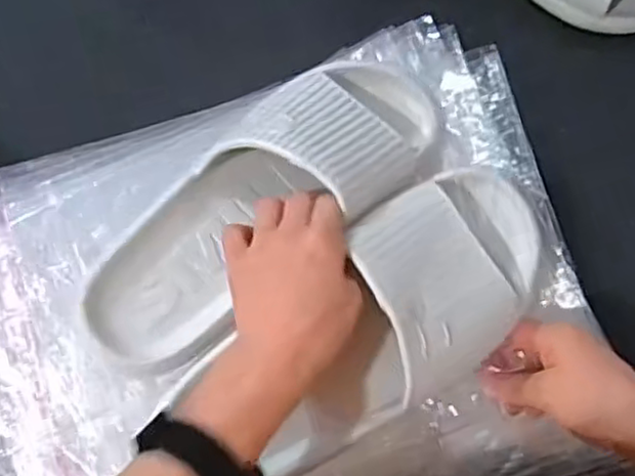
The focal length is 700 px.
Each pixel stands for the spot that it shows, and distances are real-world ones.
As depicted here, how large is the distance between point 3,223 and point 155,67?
0.197 metres

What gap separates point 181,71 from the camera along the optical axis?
595 millimetres

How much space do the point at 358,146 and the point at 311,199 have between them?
0.201 ft

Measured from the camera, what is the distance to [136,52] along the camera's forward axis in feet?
1.934

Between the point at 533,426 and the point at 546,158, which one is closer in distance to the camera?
the point at 533,426

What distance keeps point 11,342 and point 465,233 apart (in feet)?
1.023

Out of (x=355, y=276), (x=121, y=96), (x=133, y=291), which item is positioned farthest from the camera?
(x=121, y=96)

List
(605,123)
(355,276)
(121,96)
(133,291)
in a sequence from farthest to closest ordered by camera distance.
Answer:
(605,123), (121,96), (133,291), (355,276)

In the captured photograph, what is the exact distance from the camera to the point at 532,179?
19.94 inches

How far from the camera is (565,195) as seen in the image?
0.692 m

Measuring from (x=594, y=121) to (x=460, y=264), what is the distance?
0.298 meters

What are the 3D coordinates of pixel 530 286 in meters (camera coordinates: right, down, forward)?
(0.136, 0.031, 0.465)

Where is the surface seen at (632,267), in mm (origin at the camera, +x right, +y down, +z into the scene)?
(297, 28, 693)

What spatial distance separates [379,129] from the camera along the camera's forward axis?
47.9 centimetres

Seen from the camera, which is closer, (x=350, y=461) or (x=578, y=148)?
(x=350, y=461)

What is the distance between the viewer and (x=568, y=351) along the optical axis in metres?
0.430

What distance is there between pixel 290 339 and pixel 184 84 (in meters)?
0.307

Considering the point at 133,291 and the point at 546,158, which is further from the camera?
the point at 546,158

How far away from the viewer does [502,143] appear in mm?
510

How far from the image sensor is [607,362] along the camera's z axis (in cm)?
42.2

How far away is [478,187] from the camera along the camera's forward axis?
0.484m

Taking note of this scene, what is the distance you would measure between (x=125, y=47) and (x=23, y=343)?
0.265 m

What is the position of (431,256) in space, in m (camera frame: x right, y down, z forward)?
(0.072, 0.012, 0.454)
